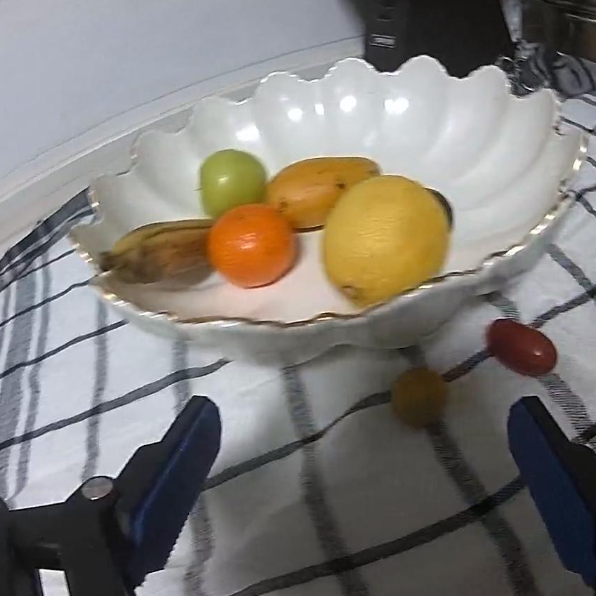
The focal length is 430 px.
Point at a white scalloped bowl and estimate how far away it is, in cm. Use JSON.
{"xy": [499, 152], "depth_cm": 26.1}
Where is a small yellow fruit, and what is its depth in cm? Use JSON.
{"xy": [386, 238], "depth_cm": 17.3}
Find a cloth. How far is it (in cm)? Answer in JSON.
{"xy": [359, 564], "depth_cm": 12.7}
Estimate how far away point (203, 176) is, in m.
0.25
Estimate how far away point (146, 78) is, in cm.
37.3
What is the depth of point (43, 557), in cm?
4.9
